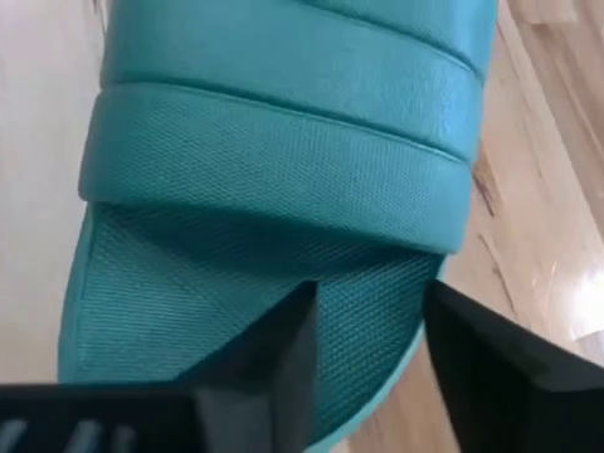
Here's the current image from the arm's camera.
Question: So how far away from us is the point at x=478, y=269 in this picture? In m, please. Round it. Tell me briefly.
Answer: Around 0.15 m.

Question: Based on this photo, what's the distance between the point at x=376, y=288 and the point at x=27, y=137? In m, please. Round it. Tell me briefly.
Answer: roughly 0.12 m

Question: Give the depth of the point at x=233, y=105 relative to the camera. In m, please. Round it. Tell me briefly.
Answer: About 0.09 m from the camera.

Question: Please determine how far apart the teal slide at x=281, y=189 and the point at x=476, y=55 are. In m, please. Round it. Tell me briefly.
Answer: Just about 0.06 m.

Question: Give the depth of the teal slide at x=281, y=189 relative to the camera. In m, please. Round it. Answer in a sentence.
Answer: It's 0.09 m away.

Question: What depth does the camera see the point at x=384, y=315 at? In m, please. Round it. Tell me briefly.
Answer: 0.10 m or so.

Question: For the log: distance between the point at x=384, y=315 and the point at x=478, y=269? In m, please. Round it. Tell me briefly.
Answer: Just about 0.07 m.

Question: How far is the point at x=376, y=288 from me, looking through this camera? In m, please. Round it. Tell me briefly.
Answer: 0.10 m from the camera.

